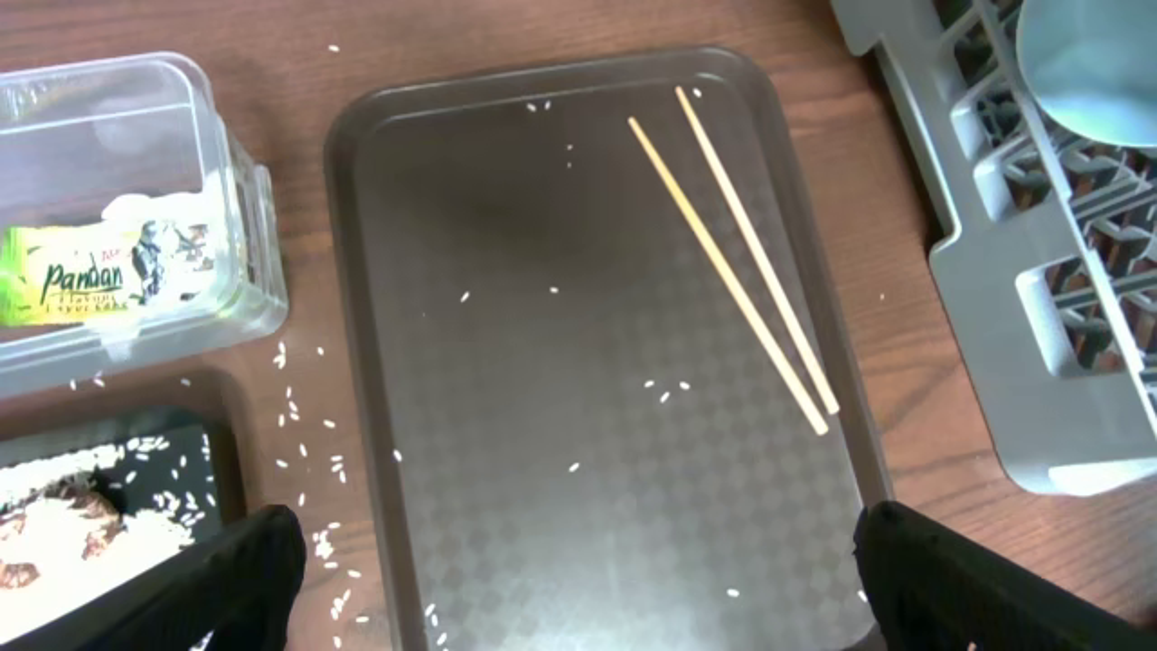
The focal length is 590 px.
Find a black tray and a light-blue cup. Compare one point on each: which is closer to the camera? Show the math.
Black tray: pixel (673, 548), depth ~ 34.9 cm
Light-blue cup: pixel (1087, 38), depth ~ 29.2 cm
Comparison: 29.2 < 34.9
Answer: light-blue cup
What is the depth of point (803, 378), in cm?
37.5
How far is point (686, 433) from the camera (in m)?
0.362
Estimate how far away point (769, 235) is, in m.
0.392
